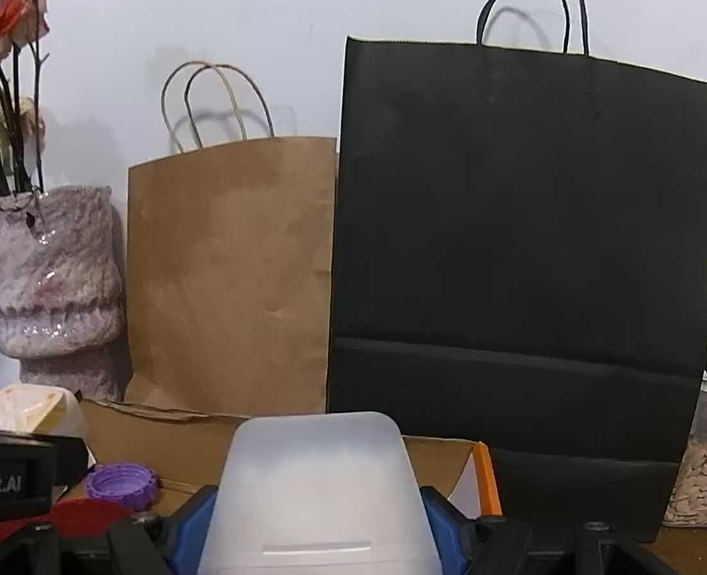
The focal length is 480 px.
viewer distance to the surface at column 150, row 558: 2.6 in.
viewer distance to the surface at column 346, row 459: 4.4 in.
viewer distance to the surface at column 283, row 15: 15.2 in.
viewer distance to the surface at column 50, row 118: 17.5 in.
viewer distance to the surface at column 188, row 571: 3.1 in.
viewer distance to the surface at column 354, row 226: 11.4 in.
